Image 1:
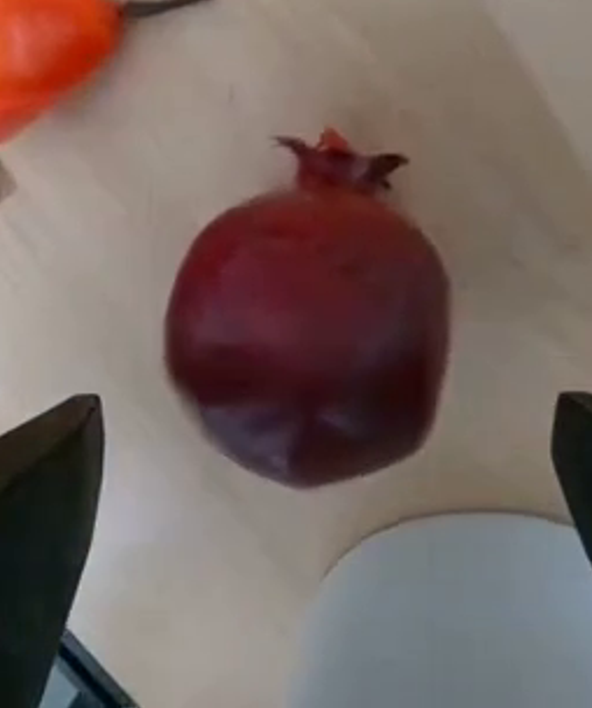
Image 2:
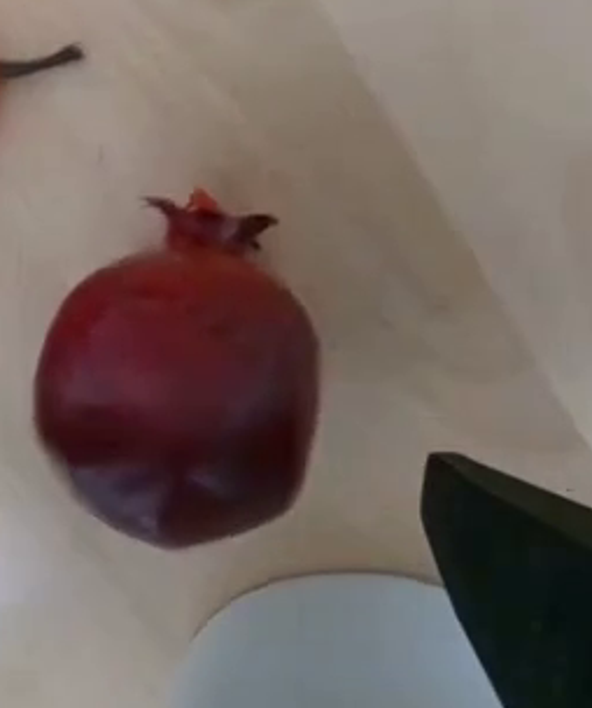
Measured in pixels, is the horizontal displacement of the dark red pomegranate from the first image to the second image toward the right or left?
left

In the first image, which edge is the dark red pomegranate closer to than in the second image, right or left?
right

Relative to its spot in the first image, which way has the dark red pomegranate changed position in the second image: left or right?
left

